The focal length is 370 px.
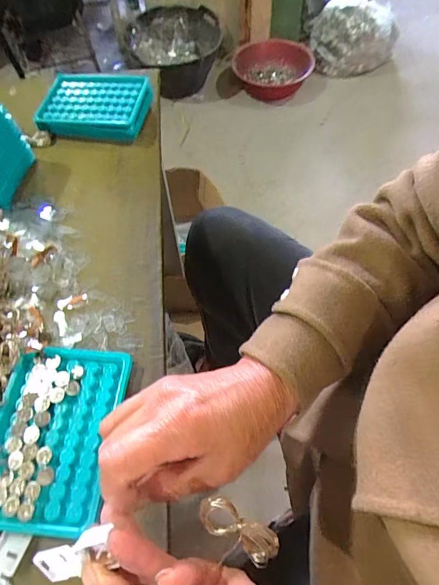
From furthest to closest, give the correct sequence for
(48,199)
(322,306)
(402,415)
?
(48,199), (322,306), (402,415)

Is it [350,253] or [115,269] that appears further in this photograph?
[115,269]

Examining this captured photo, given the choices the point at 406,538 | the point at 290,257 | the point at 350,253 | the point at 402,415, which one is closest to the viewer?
the point at 406,538

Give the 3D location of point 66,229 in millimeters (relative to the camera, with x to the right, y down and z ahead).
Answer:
(-161, -67, 390)

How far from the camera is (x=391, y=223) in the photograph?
0.292m

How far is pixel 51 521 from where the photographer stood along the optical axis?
0.250m

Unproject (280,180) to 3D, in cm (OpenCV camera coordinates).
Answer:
(28.0, -51.0, 168.7)

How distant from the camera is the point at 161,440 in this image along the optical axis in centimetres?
19.7

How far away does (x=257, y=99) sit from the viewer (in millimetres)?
1569

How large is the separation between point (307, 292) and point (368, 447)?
0.112 metres

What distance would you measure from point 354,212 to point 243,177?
1409mm

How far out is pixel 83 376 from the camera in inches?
11.86

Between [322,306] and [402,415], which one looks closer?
[402,415]

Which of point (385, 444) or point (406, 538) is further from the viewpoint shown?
point (385, 444)

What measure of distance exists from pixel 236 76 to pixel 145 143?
1.444 meters

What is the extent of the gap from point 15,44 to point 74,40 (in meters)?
0.292

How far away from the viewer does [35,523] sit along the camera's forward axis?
249 millimetres

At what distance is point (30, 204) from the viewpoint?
1.334ft

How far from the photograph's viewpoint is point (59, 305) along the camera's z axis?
0.347 metres

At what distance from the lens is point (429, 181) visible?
260 mm

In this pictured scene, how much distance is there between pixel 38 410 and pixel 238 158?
4.926 ft

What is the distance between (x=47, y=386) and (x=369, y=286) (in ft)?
0.860

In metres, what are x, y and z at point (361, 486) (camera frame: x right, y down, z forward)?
(0.080, 0.109, 0.207)
